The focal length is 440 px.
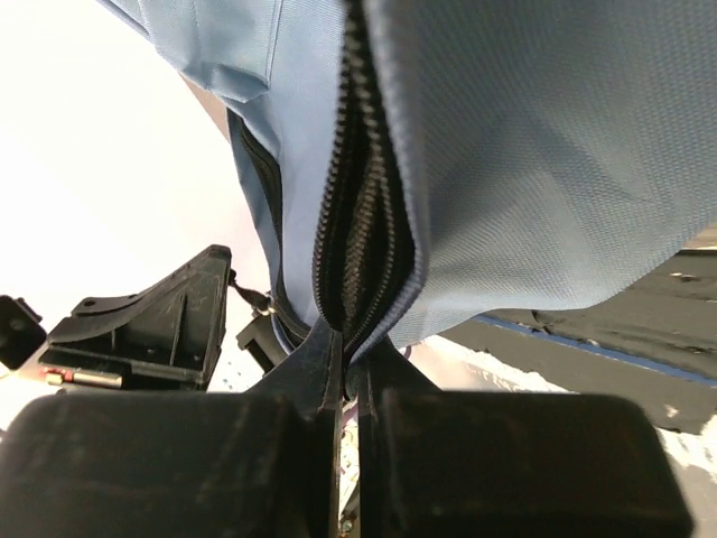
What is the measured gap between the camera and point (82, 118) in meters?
0.673

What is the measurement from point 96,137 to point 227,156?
0.199m

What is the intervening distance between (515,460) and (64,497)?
3.2 centimetres

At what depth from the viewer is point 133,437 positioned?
3.3 cm

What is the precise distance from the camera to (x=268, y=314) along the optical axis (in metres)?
0.455

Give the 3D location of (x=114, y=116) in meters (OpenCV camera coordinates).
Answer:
(-0.388, -0.241, 0.687)

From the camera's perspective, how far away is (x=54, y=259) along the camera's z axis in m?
0.673

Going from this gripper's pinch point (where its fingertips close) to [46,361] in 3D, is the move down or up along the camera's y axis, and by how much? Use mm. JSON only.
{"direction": "down", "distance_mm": 39}

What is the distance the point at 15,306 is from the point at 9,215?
1.551 feet

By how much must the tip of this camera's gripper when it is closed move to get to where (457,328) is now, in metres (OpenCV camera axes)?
(0.083, 0.032, 0.211)

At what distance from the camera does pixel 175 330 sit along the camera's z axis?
0.921 ft

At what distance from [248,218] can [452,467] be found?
76.6cm

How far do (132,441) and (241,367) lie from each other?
0.500 m

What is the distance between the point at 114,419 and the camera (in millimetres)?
33

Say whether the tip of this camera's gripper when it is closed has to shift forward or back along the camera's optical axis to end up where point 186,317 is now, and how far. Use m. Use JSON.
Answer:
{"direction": "forward", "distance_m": 0.131}

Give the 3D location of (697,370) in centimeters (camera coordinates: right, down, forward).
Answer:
(13.3, 4.0, 17.1)

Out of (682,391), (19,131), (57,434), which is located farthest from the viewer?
(19,131)

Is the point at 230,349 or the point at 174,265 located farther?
the point at 174,265

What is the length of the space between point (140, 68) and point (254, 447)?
2.657 ft

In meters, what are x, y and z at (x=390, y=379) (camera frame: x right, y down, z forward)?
(0.006, 0.022, 0.088)

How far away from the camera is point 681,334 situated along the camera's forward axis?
16.6 cm

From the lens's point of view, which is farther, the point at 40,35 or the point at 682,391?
the point at 40,35

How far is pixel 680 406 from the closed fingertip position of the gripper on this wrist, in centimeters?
15.6

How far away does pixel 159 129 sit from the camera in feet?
2.327

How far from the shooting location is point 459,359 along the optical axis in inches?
16.05

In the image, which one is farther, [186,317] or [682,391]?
[186,317]

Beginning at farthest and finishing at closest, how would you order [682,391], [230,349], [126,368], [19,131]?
[19,131]
[230,349]
[126,368]
[682,391]
